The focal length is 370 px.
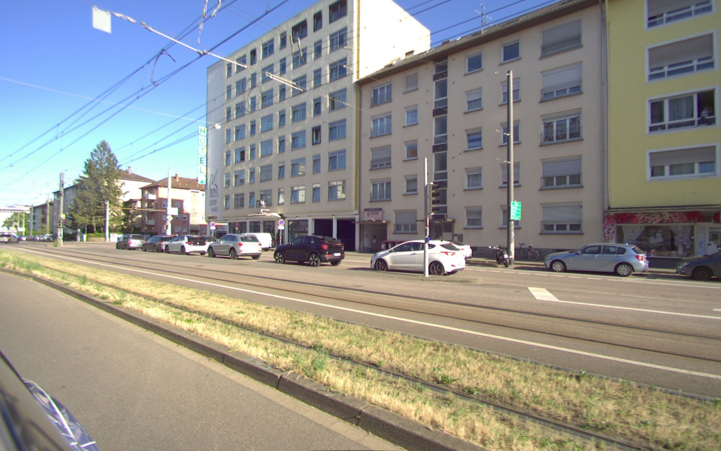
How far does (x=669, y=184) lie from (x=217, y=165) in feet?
156

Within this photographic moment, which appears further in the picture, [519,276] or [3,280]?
[519,276]

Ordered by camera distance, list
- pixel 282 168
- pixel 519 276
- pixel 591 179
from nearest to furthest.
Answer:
pixel 519 276 < pixel 591 179 < pixel 282 168

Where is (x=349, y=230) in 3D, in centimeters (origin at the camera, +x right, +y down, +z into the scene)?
(-64, 68, 4257)

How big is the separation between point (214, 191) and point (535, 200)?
135 ft

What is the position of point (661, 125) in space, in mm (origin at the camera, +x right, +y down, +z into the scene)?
(16335, -5110, 19939)

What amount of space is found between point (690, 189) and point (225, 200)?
1790 inches

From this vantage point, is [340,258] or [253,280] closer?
[253,280]

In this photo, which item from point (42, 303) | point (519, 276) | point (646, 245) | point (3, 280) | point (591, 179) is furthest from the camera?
point (646, 245)

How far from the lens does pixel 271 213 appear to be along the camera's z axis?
41978 mm

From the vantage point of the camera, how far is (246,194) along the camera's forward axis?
4552 centimetres

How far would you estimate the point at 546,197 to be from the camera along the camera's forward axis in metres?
23.6

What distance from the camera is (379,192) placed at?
32.9 m

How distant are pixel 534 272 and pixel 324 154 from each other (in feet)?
75.0

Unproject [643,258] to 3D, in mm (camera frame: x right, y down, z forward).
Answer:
(12818, 1458, 16672)

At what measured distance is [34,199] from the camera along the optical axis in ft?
136

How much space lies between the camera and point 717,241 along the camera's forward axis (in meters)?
18.6

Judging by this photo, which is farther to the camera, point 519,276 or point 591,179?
point 591,179

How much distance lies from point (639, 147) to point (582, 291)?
13608 mm

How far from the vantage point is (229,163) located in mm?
48284

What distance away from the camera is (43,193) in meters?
41.9

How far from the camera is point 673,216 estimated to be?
1934 centimetres

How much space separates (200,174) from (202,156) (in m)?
2.58
